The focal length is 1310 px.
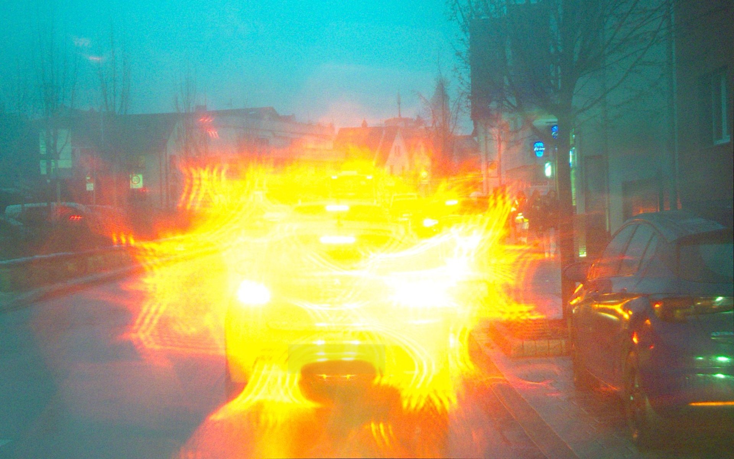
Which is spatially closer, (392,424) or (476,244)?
(392,424)

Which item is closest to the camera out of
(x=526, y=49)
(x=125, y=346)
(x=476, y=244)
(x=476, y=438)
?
(x=476, y=438)

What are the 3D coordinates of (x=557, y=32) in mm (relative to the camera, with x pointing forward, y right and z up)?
(14135, 2082, 2059)

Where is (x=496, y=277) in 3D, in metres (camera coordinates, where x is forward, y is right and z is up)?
(21.62, 2.17, -0.87)

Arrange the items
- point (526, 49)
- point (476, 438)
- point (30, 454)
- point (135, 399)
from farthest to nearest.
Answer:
point (526, 49) > point (135, 399) > point (476, 438) > point (30, 454)

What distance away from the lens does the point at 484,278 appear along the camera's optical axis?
71.0 ft

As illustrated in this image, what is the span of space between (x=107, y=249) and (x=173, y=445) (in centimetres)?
2139

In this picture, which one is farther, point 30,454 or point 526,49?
point 526,49

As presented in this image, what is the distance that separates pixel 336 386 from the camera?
30.7 ft

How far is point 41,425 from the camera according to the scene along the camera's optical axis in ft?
31.5

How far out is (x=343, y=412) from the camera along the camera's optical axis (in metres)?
9.32

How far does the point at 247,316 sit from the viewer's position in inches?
376

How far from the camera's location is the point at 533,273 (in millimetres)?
40335

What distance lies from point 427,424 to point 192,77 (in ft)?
136

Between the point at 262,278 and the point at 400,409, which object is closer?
the point at 400,409

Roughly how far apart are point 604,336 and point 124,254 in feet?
72.4

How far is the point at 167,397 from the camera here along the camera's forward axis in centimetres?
1107

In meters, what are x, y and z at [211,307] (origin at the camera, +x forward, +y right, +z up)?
(9.35, -1.09, -0.58)

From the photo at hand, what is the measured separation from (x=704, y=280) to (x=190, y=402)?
179 inches

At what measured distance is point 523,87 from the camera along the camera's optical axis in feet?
46.8

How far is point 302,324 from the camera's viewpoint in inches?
373

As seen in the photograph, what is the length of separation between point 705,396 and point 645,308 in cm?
88

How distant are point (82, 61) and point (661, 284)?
2383 cm
